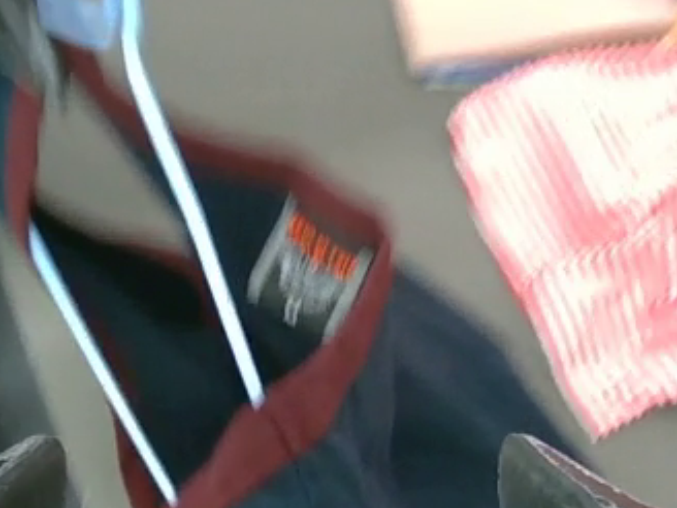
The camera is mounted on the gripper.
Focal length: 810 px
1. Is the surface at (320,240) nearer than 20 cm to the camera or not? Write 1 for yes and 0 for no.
0
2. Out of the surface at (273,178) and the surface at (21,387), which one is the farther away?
When the surface at (273,178) and the surface at (21,387) are compared by camera distance, the farther is the surface at (21,387).
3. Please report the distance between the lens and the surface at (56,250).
The surface at (56,250) sits 30.3 cm from the camera.
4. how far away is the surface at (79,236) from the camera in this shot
Relative to the camera, the surface at (79,236) sits at a depth of 30.8 cm.
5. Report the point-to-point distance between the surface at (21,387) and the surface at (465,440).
The 3D distance between the surface at (21,387) and the surface at (465,440) comes to 28.7 cm.
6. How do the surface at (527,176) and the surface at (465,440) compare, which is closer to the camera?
For the surface at (527,176) versus the surface at (465,440), closer to the camera is the surface at (465,440).
